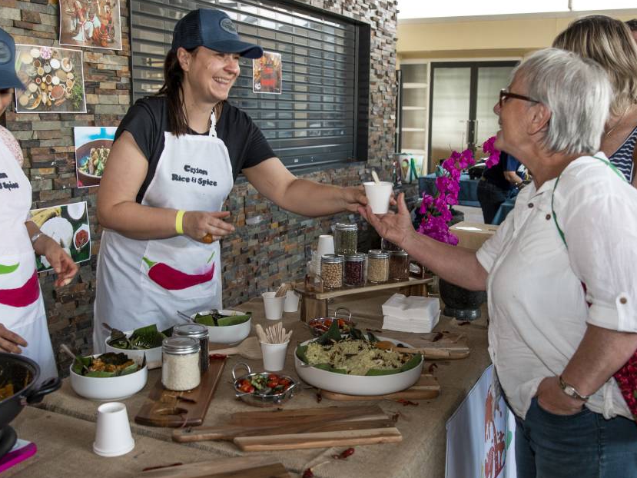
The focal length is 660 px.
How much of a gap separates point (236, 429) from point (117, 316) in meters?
1.08

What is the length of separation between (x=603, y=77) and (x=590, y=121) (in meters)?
0.11

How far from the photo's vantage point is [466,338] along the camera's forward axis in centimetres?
231

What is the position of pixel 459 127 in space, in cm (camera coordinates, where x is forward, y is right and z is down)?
(1466, 316, -248)

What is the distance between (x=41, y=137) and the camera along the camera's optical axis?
3071 mm

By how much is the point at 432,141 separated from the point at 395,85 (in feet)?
26.8

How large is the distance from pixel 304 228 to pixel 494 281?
168 inches

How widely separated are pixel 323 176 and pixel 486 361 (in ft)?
13.0

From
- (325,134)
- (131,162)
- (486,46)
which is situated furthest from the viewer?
(486,46)

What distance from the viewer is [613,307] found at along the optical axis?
130 centimetres

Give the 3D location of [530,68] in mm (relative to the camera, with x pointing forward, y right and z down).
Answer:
(1507, 488, -393)

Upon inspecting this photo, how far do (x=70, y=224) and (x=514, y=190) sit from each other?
4.30 m

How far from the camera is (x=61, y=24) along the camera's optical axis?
10.2 feet

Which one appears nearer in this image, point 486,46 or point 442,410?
point 442,410

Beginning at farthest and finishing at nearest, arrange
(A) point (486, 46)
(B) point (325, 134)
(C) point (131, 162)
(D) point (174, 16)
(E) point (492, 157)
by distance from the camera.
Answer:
(A) point (486, 46)
(B) point (325, 134)
(D) point (174, 16)
(E) point (492, 157)
(C) point (131, 162)

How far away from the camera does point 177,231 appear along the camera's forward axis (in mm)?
2101

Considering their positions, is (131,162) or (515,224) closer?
(515,224)

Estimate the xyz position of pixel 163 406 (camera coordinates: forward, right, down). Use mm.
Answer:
(1671, -392, 423)

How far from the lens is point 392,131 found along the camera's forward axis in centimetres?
725

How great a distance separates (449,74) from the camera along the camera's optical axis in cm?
1448

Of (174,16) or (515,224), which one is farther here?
(174,16)

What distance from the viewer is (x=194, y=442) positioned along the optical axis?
154 centimetres

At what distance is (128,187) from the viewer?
2.21 m
